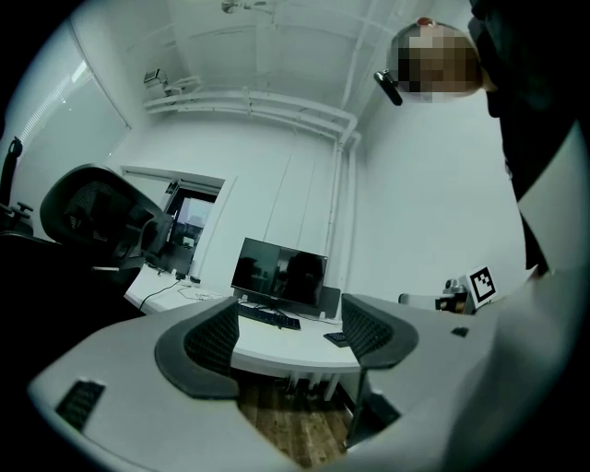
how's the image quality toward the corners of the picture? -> dark and heavily distorted
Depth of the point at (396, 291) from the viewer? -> ~80.6 cm
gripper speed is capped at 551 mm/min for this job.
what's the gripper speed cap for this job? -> the gripper speed is capped at 551 mm/min.
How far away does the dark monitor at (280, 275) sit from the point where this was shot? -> ~91.8 cm
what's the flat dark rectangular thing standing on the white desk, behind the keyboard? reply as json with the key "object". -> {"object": "monitor"}
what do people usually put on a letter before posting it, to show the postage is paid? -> a stamp
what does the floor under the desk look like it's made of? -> it looks like wood or wood-effect planks.
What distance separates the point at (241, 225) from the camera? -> ~121.2 cm
